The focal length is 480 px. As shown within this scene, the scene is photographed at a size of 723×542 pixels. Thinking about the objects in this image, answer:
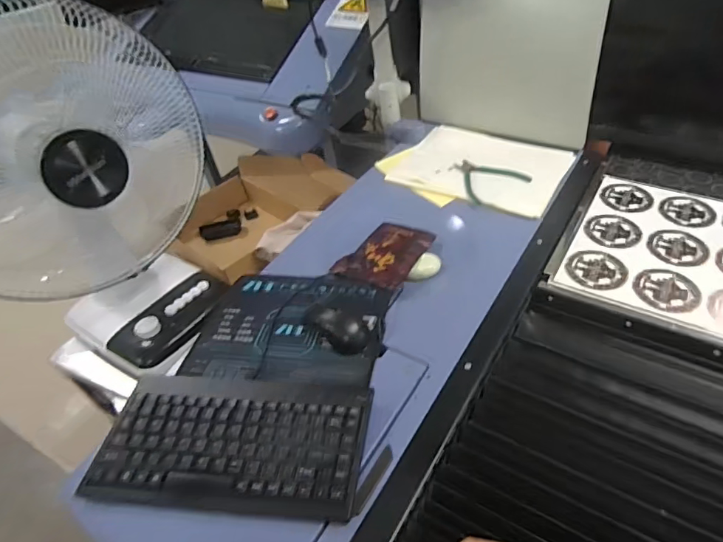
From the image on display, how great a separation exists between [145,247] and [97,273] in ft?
0.329

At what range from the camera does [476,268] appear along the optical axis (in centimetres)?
75.6

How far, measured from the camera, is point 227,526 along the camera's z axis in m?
0.502

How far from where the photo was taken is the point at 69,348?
116.3 centimetres

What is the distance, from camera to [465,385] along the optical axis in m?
0.591

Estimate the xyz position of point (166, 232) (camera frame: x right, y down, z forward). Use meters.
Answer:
(-0.402, -0.080, 1.063)

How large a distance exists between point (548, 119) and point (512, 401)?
2.123ft

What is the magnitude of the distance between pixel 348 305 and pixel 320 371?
0.344ft

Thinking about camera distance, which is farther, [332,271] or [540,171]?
[540,171]

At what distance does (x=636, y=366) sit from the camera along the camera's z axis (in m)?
0.594

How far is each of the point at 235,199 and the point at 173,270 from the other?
34.9 centimetres

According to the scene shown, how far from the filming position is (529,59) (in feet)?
3.124

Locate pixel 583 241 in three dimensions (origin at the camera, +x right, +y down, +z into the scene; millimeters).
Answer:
(362, -48, 748)

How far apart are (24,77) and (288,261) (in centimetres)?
48.7

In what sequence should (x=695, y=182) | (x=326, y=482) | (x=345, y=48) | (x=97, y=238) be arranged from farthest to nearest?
(x=345, y=48) > (x=97, y=238) > (x=695, y=182) > (x=326, y=482)

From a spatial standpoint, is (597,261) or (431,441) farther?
(597,261)

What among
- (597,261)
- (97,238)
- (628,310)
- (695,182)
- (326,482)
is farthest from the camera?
(97,238)

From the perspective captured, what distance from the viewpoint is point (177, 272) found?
118.3 cm

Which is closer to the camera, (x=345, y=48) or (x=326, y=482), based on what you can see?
(x=326, y=482)

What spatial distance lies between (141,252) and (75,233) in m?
0.132

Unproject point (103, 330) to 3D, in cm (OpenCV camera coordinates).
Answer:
(-54.0, 12.6, 109.3)

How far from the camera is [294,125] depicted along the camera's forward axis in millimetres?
1622

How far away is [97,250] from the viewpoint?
95.9 cm
